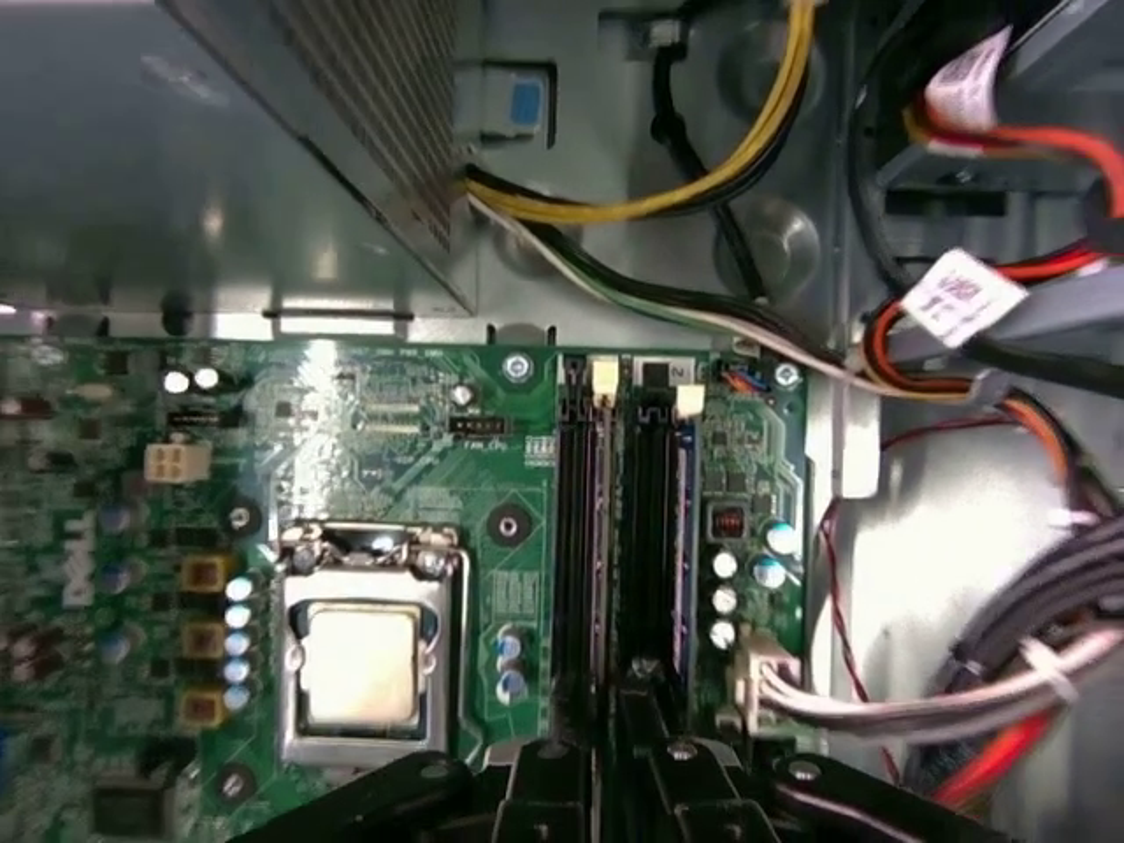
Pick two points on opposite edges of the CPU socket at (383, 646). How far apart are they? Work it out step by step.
Actual size ≈ 4.7 cm
Opposite edges: (278, 640), (452, 650)
Apparent size = sqrt((452 - 278)^2 + (650 - 640)^2) = 174 px
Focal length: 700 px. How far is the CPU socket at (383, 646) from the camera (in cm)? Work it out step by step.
Distance = focal length * actual size / apparent size = 700 * 4.7 / 174 = 18.9 cm
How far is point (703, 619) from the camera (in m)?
0.18
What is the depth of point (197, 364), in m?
0.20
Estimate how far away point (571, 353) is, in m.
0.19
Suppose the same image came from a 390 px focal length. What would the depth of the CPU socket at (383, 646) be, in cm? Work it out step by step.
Distance = focal length * actual size / apparent size = 390 * 4.7 / 174 = 10.5 cm
